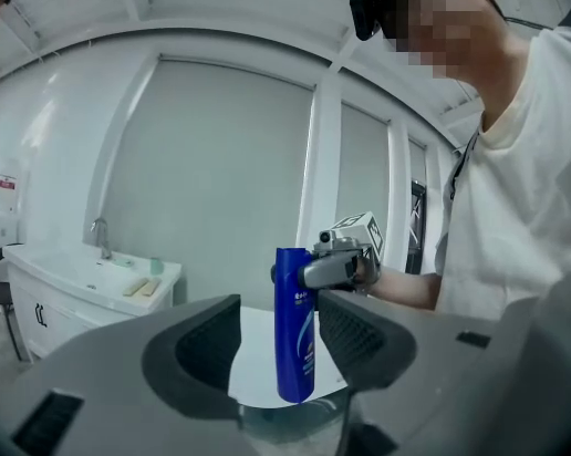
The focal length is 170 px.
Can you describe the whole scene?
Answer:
A gripper's dark jaws are at the bottom of the view, with a blue bottle upright between them. A person in a white top stands on the right, with an arm reaching toward a handheld device. Behind them are a white room with tall covered windows and a white sink cabinet on the left.
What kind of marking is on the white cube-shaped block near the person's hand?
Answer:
It has a black-and-white square pattern, like a printed marker tag.
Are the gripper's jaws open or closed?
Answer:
The jaws are open, with a clear gap between them.
Is the bottle at (x=294, y=325) at less than 76 mm from the camera? Answer yes or no.
Answer:
No
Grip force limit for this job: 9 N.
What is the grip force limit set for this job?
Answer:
The grip force limit is 9 N.
How far from the camera would you say the point at (x=319, y=66) is? Report lengths in mm. Tell me briefly.
Answer:
The camera depth at the point at (x=319, y=66) is 1177 mm.
